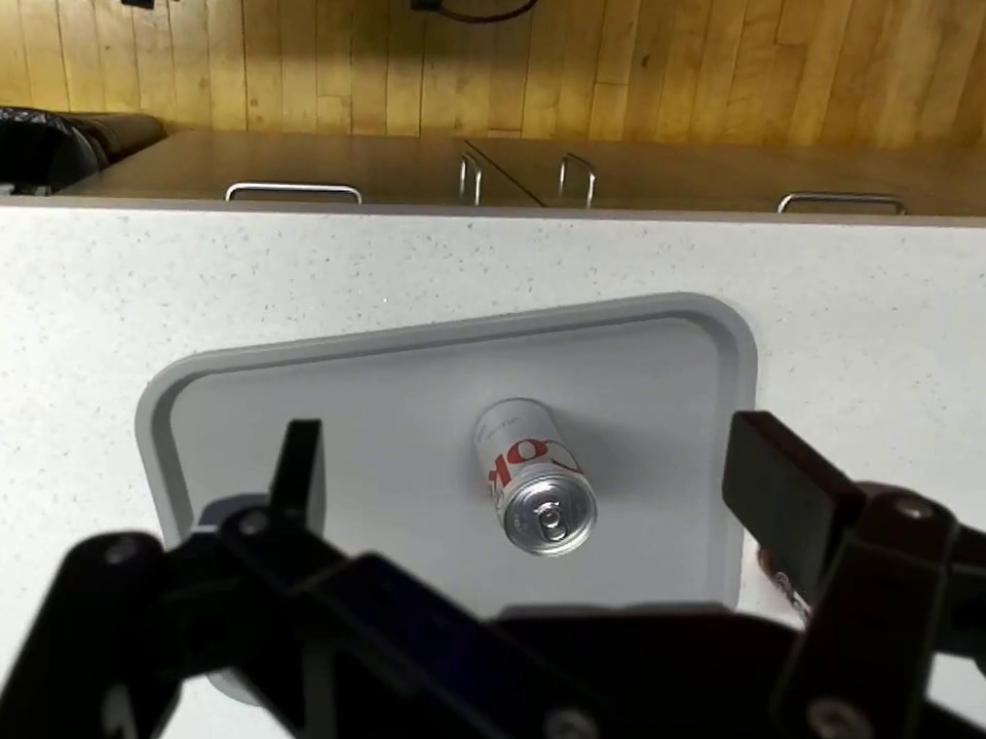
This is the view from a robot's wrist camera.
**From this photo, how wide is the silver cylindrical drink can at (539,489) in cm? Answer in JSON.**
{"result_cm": 5.3}

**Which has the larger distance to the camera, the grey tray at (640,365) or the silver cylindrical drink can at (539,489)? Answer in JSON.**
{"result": "grey tray"}

